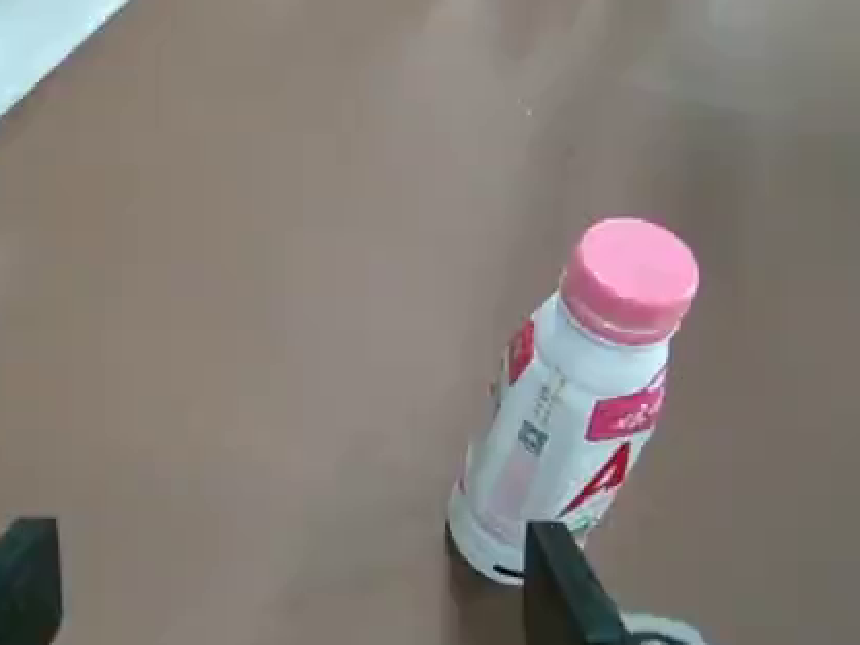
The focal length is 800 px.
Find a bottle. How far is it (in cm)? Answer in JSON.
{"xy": [580, 386], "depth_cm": 27.1}
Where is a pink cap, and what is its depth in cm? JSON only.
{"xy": [632, 273], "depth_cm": 25.0}
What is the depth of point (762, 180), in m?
0.597
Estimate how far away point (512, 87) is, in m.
0.661
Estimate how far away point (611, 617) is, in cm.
10.7
